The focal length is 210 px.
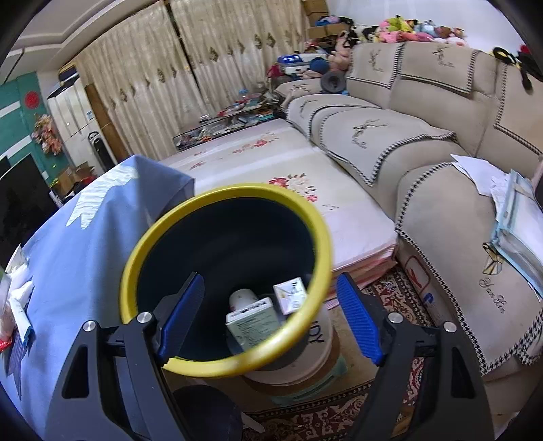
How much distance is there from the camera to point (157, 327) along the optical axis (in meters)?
0.07

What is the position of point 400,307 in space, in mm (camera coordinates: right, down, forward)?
(520, 336, 658)

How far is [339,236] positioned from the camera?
0.76m

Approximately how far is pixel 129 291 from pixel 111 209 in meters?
0.13

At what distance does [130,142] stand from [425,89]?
3.13m

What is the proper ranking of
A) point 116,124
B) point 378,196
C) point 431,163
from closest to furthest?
point 431,163 < point 378,196 < point 116,124

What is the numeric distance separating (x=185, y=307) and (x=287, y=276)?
0.823ft

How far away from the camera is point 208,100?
227.4 centimetres

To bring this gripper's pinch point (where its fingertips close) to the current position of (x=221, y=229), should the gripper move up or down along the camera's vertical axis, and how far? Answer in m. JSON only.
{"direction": "up", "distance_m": 0.026}

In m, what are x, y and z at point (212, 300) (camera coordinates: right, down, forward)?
(-0.102, 0.139, 0.347)

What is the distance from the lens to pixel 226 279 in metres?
0.35

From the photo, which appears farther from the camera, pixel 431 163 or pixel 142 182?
pixel 431 163

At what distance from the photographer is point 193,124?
236.9 centimetres

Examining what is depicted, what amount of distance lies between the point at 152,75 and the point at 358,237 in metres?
2.78

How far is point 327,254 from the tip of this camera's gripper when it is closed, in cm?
5.9

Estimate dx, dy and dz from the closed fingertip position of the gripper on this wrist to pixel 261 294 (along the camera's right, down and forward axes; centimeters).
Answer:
(-1.6, 10.1, 25.2)

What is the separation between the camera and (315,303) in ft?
0.45

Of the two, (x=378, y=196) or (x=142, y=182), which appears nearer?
(x=142, y=182)

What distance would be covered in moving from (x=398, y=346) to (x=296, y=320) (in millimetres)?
87

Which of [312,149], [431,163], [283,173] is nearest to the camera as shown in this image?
[431,163]

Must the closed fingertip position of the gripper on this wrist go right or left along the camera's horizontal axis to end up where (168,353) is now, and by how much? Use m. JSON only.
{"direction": "left", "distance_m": 0.041}

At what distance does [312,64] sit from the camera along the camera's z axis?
1558 mm

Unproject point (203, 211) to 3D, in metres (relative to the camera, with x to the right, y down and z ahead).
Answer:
(-0.092, -0.015, 0.281)

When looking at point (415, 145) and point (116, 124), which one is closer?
point (415, 145)

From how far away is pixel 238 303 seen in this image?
14.08 inches

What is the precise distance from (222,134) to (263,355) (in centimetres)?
235.4

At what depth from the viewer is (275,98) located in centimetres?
212.7
